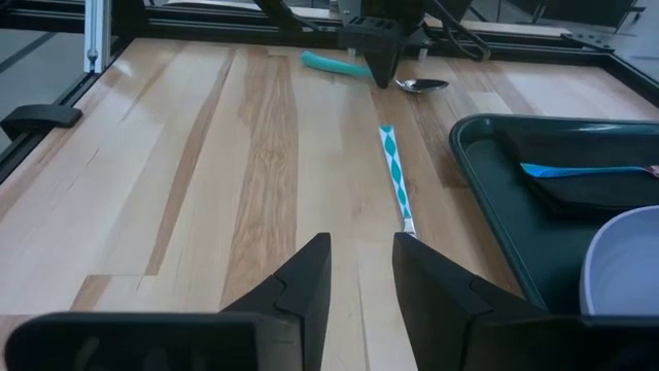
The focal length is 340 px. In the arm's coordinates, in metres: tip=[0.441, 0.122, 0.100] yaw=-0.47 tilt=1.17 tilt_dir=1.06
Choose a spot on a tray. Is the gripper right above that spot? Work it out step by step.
Tray: pixel (543, 241)
Going straight down, the gripper lands at: (329, 364)
Offset right in the picture ~ 0.169 m
Offset up in the picture ~ 0.094 m
Picture right, in the arm's axes = (cos(yaw), sin(yaw)) = (cos(-0.47), sin(-0.47)) = (0.892, -0.453)
Picture up, in the arm's axes = (-sin(yaw), cos(yaw)) = (0.453, 0.892)
Move = offset right * picture right + offset up * picture up = 0.169 * (0.892, -0.453) + 0.094 * (0.453, 0.892) = (0.193, 0.007) m
Target = tip + move = (0.441, 0.122) + (0.193, 0.007) = (0.634, 0.129) m
Distance to move = sqrt(0.193**2 + 0.007**2) = 0.193 m
Lined up (within 0.02 m)? 0.193 >= 0.02, so no
